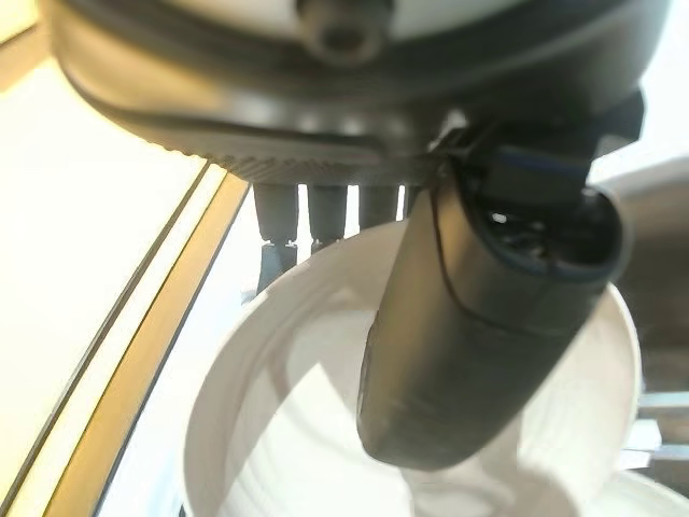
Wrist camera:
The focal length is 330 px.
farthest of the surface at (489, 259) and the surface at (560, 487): surface at (560, 487)
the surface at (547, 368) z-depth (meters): 0.067
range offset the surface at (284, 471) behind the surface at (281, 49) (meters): 0.094
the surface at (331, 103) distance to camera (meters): 0.050
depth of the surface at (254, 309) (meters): 0.102
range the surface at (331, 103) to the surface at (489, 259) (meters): 0.034
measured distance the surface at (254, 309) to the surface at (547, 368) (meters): 0.079
